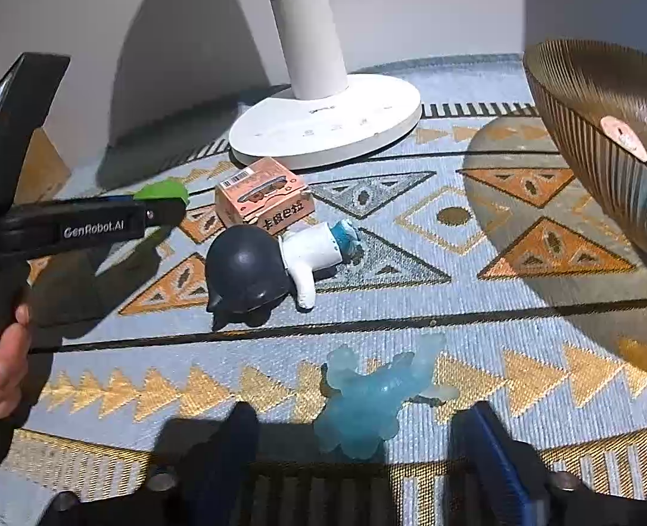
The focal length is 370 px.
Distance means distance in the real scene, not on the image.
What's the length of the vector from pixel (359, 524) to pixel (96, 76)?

50.0 cm

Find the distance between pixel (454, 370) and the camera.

12.5 cm

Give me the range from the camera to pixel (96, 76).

34.6 cm

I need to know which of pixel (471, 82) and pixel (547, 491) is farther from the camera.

Pixel (471, 82)

